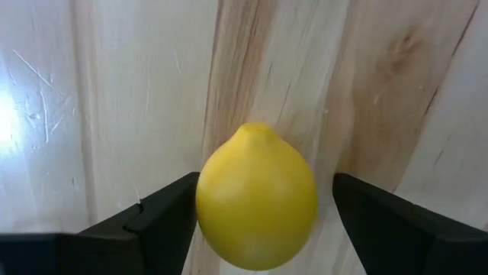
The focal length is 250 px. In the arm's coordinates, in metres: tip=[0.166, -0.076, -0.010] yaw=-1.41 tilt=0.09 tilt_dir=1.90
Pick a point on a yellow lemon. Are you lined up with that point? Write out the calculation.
Yellow lemon: at (257, 196)
Going straight down, the gripper lands at: (269, 183)
Error right in the picture ≈ -0.005 m
Error up in the picture ≈ 0.007 m, after correcting for the viewing angle (in raw pixels, the point is below the landing spot)
Picture right, in the arm's axes = (cos(yaw), sin(yaw)) = (cos(-1.41), sin(-1.41)) = (0.160, -0.987)
Picture up, in the arm's axes = (-sin(yaw), cos(yaw)) = (0.987, 0.160)
Move = error right × picture right + error up × picture up = -0.005 × (0.160, -0.987) + 0.007 × (0.987, 0.160) = (0.006, 0.006) m
Goal = tip + move = (0.166, -0.076) + (0.006, 0.006) = (0.172, -0.070) m
Length of the move = √(0.006² + 0.006²) = 0.008 m
Lined up (within 0.02 m)? 0.008 < 0.02, so yes
